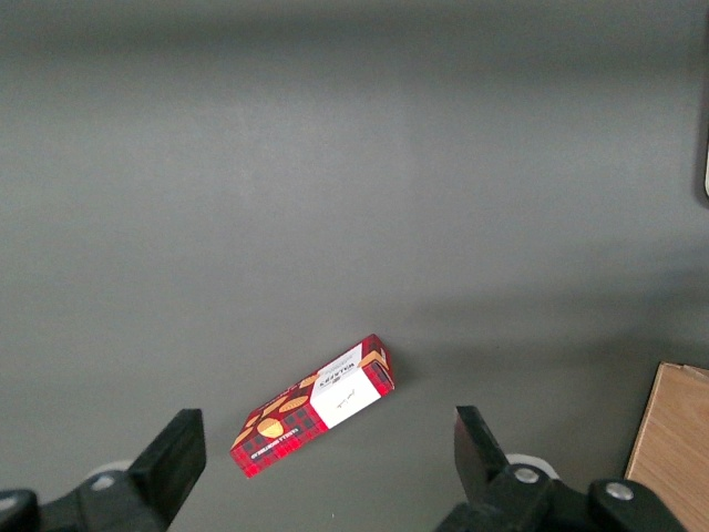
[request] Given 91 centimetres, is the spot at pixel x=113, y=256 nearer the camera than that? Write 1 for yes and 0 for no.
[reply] 1
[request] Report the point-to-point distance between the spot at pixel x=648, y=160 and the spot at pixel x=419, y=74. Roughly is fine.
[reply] Looks like 30 centimetres.
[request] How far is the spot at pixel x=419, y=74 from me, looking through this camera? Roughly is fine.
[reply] Its depth is about 51 centimetres.
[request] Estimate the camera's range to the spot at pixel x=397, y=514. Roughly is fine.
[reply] Depth: 61 centimetres.
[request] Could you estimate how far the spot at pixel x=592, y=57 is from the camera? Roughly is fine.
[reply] Close to 50 centimetres.
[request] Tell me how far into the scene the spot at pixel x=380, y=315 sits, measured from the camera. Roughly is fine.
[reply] That's 56 centimetres.
